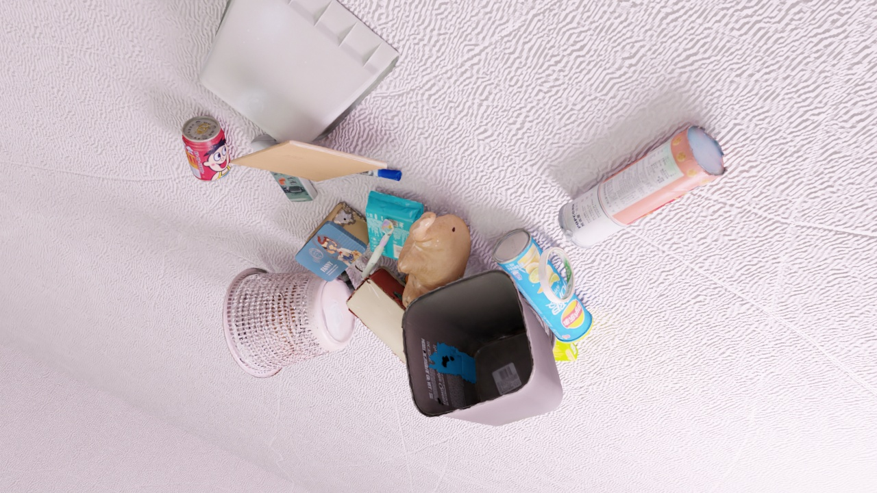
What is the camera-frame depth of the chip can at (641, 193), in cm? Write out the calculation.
Opposite edges: (561, 230), (718, 144)
Physical span across the view ~ 22.8 cm
Apparent span = sqrt((718 - 561)**2 + (230 - 144)**2) = 179 px
Focal length ~ 630 px
Depth = focal length * physical span / apparent span = 630 * 22.8 / 179 = 80.2 cm
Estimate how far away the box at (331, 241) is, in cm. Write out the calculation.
Opposite edges: (362, 214), (313, 272)
Physical span across the view ~ 13.7 cm
Apparent span = sqrt((362 - 313)**2 + (272 - 214)**2) = 76 px
Depth = focal length * physical span / apparent span = 630 * 13.7 / 76 = 113.6 cm
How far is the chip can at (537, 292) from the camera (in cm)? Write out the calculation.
Opposite edges: (508, 232), (588, 332)
Physical span across the view ~ 20.6 cm
Apparent span = sqrt((588 - 508)**2 + (332 - 232)**2) = 128 px
Depth = focal length * physical span / apparent span = 630 * 20.6 / 128 = 101.4 cm
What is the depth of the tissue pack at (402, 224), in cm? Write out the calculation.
Opposite edges: (398, 196), (383, 255)
Physical span across the view ~ 10.0 cm
Apparent span = sqrt((398 - 383)**2 + (255 - 196)**2) = 61 px
Depth = focal length * physical span / apparent span = 630 * 10.0 / 61 = 103.3 cm
